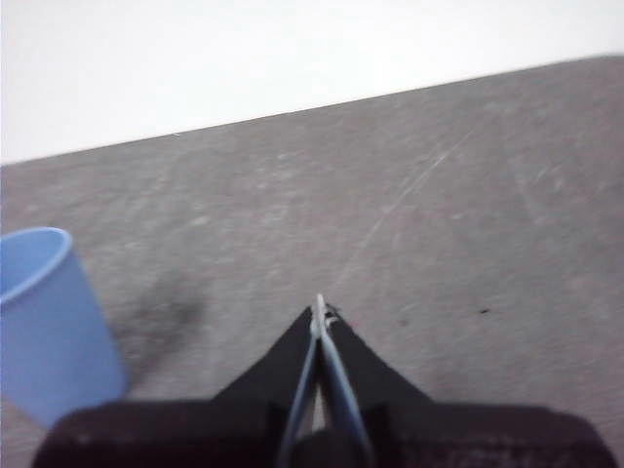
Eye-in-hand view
Relative to the camera, pixel (392, 38) sits at a depth of 0.662 metres.
The camera sees pixel (59, 367) at a depth of 0.242 metres.
The distance between the camera and pixel (301, 140) comes out to 0.606 metres.
Of pixel (303, 350) and pixel (455, 89), the one sitting further away is pixel (455, 89).
